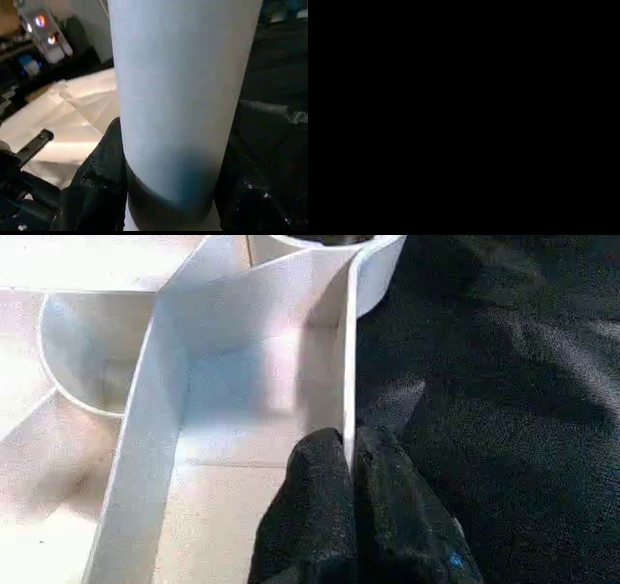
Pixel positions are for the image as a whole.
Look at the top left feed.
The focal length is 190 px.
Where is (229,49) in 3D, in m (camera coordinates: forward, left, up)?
(0.047, -0.018, 0.017)

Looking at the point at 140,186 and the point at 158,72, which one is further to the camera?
the point at 140,186

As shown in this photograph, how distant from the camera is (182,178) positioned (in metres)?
0.06

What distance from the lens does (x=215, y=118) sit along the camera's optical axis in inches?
2.19

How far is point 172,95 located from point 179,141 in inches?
0.58

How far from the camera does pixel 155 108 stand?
52mm

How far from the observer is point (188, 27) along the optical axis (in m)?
0.04

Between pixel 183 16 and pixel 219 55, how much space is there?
0.01 metres

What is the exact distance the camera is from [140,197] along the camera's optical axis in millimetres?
71

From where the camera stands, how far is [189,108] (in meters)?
0.05

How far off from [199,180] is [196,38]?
4.6cm

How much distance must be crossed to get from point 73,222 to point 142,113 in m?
0.03

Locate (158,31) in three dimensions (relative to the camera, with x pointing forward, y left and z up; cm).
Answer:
(4.4, 0.0, 2.0)

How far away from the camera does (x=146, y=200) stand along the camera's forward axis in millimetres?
70

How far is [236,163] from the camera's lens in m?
0.07

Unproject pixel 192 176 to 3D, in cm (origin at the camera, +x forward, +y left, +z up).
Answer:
(6.3, -1.2, -2.0)

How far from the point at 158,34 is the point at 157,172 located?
4.1 centimetres

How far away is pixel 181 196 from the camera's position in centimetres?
6.7

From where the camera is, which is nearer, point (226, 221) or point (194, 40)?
point (194, 40)

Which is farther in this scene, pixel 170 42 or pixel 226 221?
pixel 226 221

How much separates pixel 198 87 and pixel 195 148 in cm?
1.9
